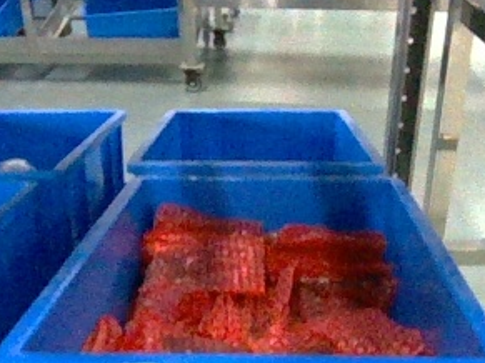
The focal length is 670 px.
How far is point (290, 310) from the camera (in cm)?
74.8
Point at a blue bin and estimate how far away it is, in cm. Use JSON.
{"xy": [209, 142], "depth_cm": 130.1}
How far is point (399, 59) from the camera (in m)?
1.082
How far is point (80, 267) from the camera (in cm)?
59.7
